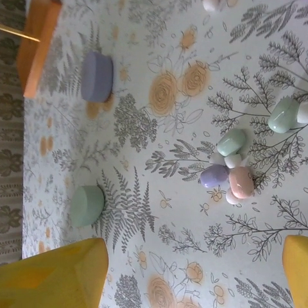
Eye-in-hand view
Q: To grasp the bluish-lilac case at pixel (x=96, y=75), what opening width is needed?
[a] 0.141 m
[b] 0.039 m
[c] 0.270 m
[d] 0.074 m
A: b
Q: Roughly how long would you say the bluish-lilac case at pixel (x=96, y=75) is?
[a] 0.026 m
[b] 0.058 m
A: b
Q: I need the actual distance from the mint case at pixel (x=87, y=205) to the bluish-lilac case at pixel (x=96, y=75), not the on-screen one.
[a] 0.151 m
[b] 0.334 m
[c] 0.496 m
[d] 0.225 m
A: a
